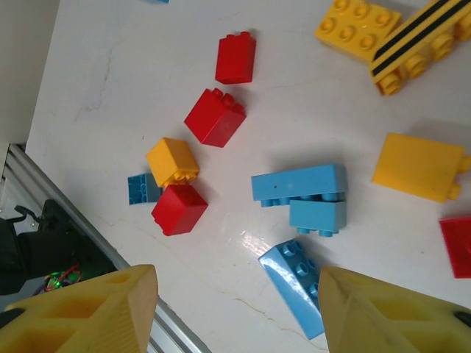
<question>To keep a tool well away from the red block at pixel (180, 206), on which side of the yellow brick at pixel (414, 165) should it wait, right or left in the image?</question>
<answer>Right</answer>
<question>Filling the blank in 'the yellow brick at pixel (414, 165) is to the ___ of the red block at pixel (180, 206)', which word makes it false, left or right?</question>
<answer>Left</answer>
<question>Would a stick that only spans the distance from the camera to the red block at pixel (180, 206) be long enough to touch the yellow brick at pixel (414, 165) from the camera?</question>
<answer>Yes</answer>
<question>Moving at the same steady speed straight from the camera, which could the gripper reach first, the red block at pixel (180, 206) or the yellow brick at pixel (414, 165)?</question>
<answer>The yellow brick</answer>
